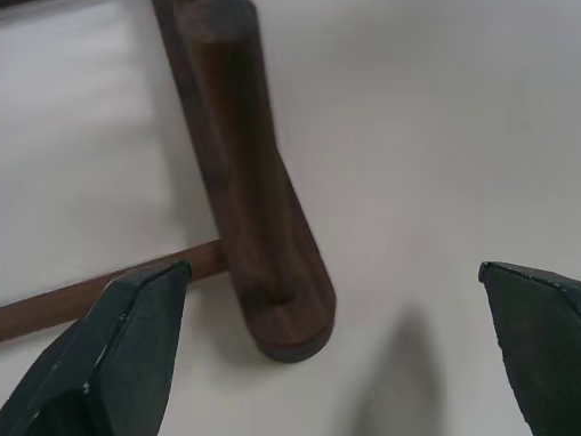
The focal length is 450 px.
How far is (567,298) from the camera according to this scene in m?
0.073

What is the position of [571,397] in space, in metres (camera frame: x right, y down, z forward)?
(0.045, 0.029, 0.069)

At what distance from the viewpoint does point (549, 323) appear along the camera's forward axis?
76mm

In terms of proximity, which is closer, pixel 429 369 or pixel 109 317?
pixel 109 317

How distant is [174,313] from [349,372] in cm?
4.9

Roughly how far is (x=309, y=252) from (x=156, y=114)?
0.089 m

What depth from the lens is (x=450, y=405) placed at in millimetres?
107

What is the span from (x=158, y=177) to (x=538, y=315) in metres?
0.121

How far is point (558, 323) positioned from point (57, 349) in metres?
0.079

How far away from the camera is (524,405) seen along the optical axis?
0.081 m

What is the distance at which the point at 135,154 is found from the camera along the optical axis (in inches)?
6.34

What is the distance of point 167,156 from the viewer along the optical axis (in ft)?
0.522

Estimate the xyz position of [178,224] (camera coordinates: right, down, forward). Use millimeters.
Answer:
(-35, 2, 143)

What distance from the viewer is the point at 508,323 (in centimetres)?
9.0

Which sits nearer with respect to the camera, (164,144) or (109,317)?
(109,317)

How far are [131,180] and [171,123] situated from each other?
0.089 ft

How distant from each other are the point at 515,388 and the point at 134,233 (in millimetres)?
113

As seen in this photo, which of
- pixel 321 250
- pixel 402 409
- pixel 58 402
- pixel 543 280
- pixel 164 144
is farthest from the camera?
pixel 164 144

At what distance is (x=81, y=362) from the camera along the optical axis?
0.062 m

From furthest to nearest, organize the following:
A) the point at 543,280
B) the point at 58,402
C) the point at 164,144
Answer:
the point at 164,144, the point at 543,280, the point at 58,402

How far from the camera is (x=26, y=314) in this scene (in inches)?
4.93

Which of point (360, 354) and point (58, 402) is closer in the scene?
point (58, 402)

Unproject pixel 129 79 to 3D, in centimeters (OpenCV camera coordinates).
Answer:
(-6.4, -5.5, 18.3)
